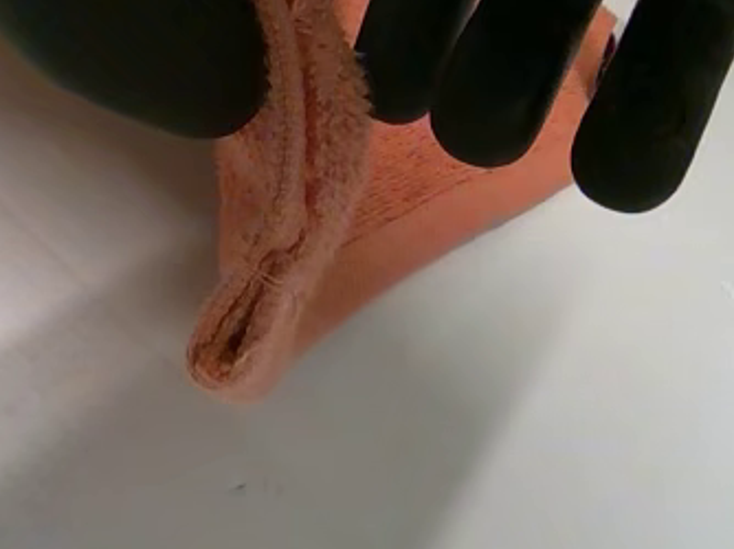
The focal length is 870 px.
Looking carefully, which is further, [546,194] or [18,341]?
[546,194]

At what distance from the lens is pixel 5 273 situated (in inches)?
6.98

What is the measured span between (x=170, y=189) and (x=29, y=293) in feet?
0.16

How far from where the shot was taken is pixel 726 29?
0.370ft

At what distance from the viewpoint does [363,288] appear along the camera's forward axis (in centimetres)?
22.1

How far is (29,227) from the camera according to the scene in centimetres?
18.7

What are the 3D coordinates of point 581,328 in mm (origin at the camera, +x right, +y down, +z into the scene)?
(61, 15, 251)

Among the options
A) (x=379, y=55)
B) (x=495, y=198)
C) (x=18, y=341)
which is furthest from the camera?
(x=495, y=198)

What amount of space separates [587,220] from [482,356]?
8.6 centimetres

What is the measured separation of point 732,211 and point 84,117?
0.25 metres

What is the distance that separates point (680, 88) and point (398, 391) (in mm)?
111

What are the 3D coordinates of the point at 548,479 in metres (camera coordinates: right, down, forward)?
(0.043, 0.048, 0.209)

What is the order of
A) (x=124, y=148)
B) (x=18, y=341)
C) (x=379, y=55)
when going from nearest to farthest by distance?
(x=379, y=55), (x=18, y=341), (x=124, y=148)

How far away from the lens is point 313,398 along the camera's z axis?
193mm

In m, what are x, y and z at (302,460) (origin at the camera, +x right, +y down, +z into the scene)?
(-0.013, 0.038, 0.181)

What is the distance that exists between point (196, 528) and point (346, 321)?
6.6 centimetres

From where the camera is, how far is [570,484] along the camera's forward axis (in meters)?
0.21

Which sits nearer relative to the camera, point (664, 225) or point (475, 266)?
point (475, 266)

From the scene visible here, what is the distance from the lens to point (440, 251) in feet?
0.80

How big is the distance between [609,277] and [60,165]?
0.17 m

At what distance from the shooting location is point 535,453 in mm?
213

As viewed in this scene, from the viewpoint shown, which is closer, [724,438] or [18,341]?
[18,341]

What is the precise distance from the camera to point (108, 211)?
200 millimetres
